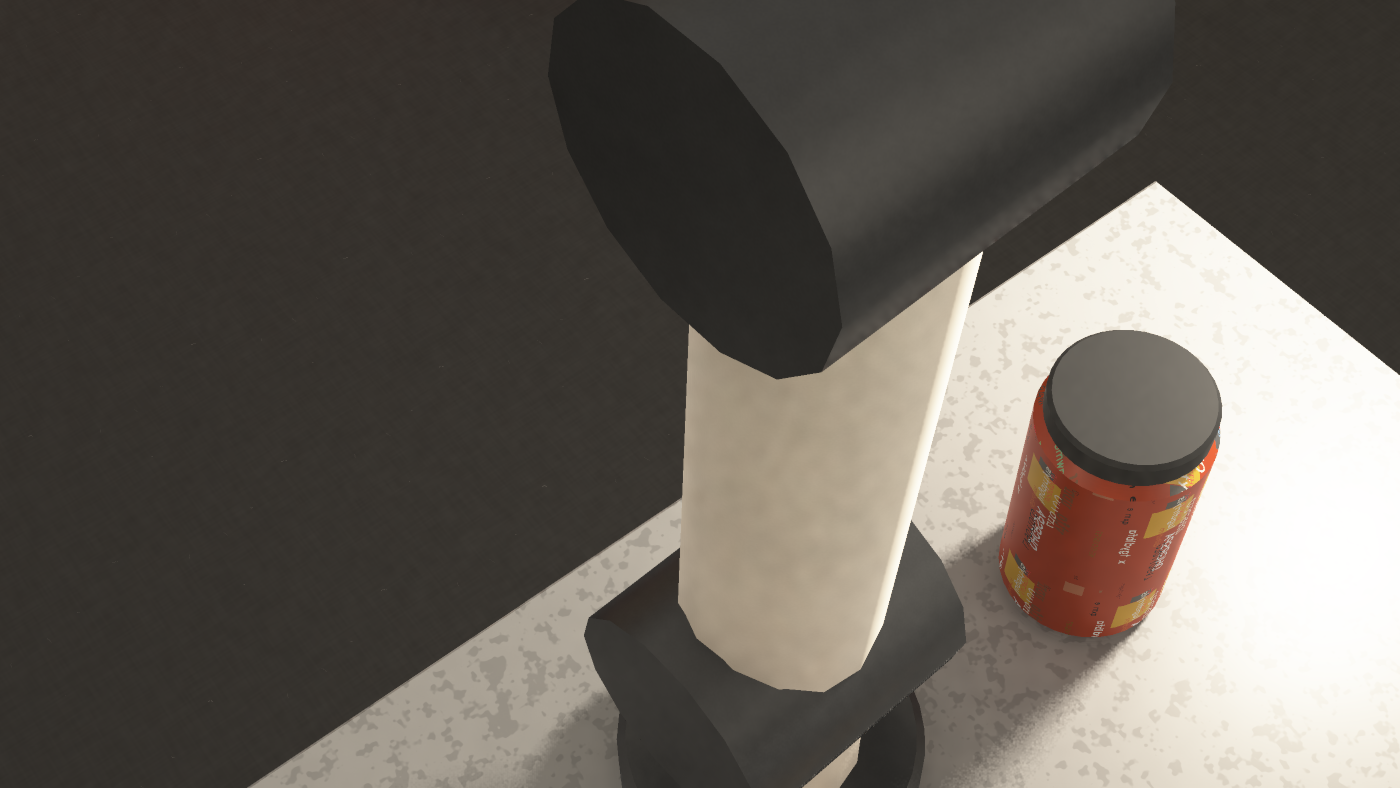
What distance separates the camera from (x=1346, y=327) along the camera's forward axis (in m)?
2.011

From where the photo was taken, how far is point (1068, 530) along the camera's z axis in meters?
0.781

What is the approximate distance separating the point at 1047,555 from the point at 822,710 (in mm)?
181

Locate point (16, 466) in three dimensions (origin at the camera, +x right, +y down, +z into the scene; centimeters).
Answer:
(-74.0, 7.9, 193.0)

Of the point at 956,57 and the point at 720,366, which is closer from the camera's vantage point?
the point at 956,57

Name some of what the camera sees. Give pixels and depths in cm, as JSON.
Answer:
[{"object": "jar", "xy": [1108, 481], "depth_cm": 74.8}]

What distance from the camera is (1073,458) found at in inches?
29.47

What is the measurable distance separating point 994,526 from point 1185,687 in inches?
4.74

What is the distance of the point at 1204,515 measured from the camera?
892 mm

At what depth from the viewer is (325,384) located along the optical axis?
1.987 meters

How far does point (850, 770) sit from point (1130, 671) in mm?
156

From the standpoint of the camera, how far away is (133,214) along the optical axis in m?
2.137

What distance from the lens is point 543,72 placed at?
2.264 meters

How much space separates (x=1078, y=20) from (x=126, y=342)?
1.778 meters

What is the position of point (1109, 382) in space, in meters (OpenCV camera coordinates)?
(0.174, -0.005, 0.758)

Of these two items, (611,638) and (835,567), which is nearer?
(835,567)

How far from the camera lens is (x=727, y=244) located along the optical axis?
16.48 inches

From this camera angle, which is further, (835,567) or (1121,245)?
(1121,245)
